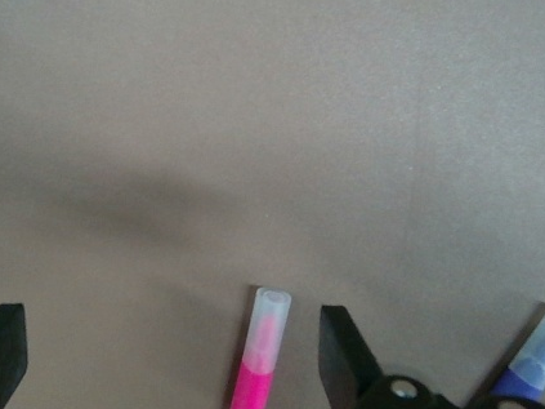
<question>After a 11cm push forward along its pointing axis, is the end effector still shy of the pink marker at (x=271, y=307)? Reply YES or NO.</question>
<answer>NO.</answer>
<question>Gripper aimed at the pink marker, within 2cm? Reply YES or NO.</question>
<answer>NO.</answer>
